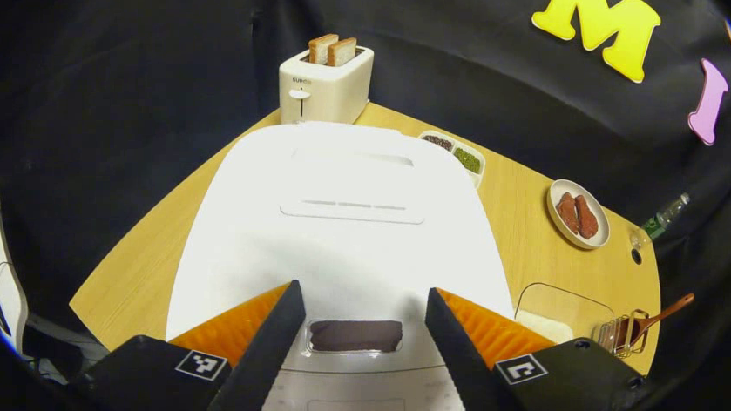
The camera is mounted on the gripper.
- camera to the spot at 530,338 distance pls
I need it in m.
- 0.092 m
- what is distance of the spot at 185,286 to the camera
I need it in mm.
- 145 mm
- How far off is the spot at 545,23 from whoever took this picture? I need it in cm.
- 37.0 cm
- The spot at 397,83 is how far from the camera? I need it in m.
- 0.603 m
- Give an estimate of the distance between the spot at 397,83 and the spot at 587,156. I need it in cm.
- 55.3 cm
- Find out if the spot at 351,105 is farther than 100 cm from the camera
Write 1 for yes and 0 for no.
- 0
